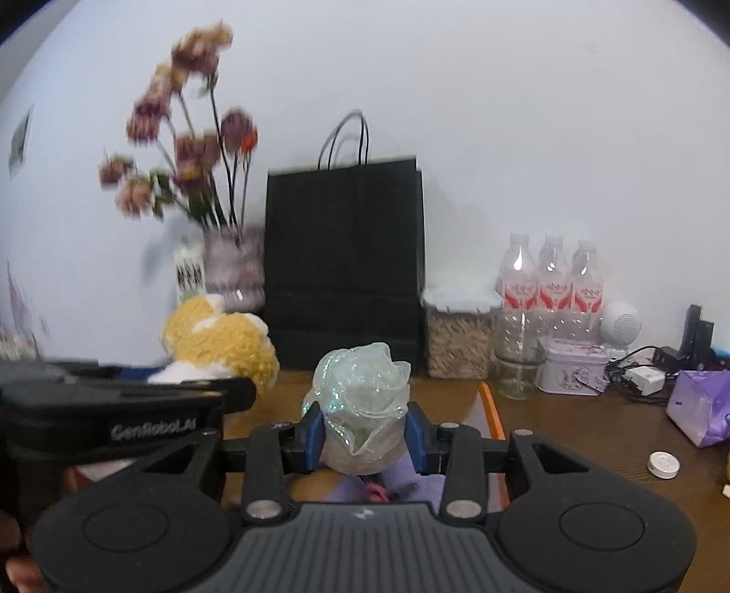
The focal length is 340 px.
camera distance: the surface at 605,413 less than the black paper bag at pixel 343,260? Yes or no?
yes

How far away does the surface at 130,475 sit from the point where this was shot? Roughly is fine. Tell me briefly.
Its depth is about 6cm.

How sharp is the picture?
It is a little soft and grainy, with the nearest part of the gripper blurred.

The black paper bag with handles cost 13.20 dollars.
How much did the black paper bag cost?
13.20 dollars

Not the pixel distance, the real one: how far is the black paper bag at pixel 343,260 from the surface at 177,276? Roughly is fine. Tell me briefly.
Around 36cm.

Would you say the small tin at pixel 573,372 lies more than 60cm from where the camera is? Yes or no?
no

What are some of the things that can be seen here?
A black gripper, a shiny crumpled wrapper, a black paper bag, flowers in a vase, clear bottles, a jar and a tin are in view.

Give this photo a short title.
Gripper over a cluttered wooden table

